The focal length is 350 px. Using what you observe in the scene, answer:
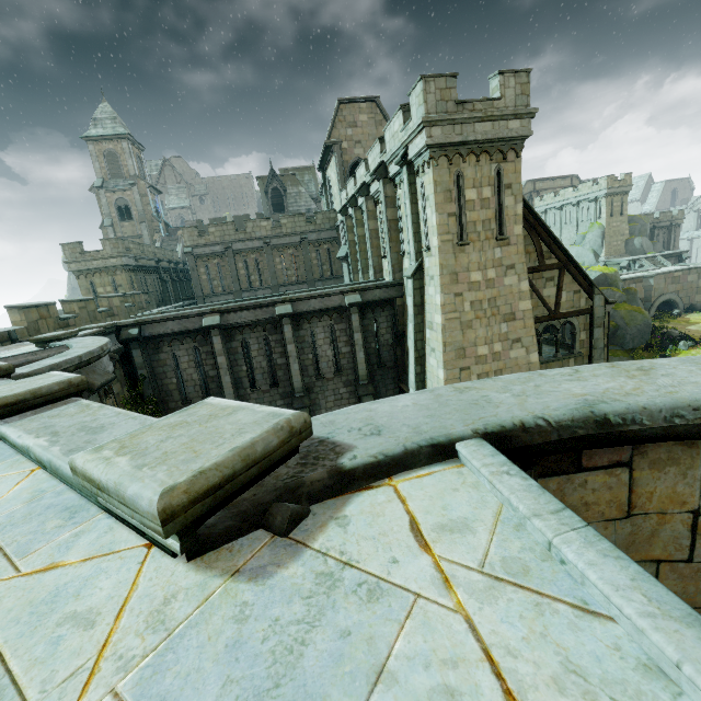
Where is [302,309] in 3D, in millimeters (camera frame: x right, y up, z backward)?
(-2243, 1934, -16500)

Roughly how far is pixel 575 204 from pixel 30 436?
2530 inches

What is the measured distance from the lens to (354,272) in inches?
1058

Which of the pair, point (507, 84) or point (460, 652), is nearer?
point (460, 652)

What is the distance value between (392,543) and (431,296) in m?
13.3

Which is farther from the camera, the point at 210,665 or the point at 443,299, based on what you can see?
the point at 443,299

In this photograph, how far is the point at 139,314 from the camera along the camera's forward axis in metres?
18.1

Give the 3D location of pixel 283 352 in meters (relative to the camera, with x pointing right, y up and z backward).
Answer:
(-3.27, -0.08, -17.00)

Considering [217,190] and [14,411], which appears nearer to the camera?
[14,411]

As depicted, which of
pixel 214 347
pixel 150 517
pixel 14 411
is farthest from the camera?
pixel 214 347

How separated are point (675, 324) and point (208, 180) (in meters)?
85.5

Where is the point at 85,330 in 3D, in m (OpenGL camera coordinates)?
(-10.44, 0.80, -13.84)

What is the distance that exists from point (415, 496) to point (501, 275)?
13494mm

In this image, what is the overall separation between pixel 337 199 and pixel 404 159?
16.8 metres

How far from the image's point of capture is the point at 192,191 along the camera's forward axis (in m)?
76.2

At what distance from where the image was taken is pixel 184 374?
16.4 m

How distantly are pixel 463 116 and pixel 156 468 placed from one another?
45.9 ft

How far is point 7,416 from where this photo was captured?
3547mm

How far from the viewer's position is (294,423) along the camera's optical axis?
6.48 ft

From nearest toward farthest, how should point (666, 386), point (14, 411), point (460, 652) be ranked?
point (460, 652) < point (666, 386) < point (14, 411)

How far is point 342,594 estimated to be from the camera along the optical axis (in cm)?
131

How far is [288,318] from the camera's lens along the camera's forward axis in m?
16.3

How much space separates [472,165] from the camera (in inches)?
495
